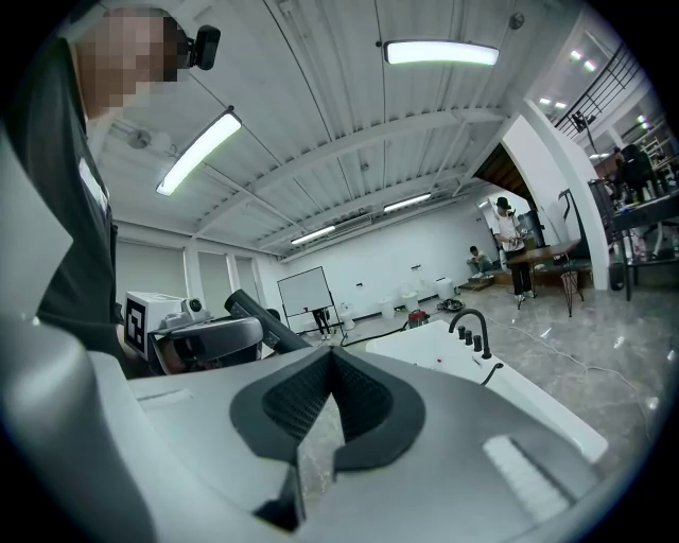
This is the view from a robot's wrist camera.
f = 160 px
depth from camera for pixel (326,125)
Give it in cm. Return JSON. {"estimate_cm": 151.0}
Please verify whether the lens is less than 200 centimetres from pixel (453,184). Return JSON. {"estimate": false}
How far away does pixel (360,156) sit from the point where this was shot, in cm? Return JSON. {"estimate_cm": 218.9}
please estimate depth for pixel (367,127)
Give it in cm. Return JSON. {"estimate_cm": 165.9}
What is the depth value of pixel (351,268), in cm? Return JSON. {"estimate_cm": 481.1}
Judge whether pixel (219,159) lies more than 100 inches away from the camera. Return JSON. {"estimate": false}
